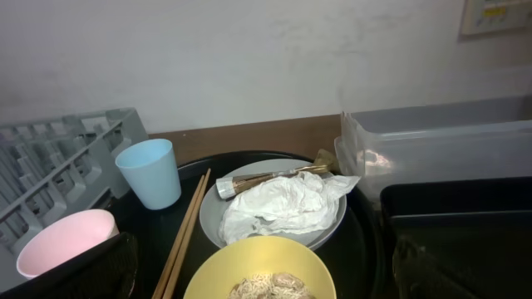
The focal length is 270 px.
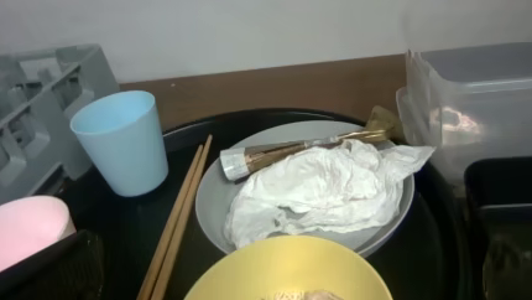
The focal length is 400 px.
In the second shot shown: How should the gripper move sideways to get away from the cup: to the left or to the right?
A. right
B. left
A
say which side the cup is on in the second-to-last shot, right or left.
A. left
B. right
A
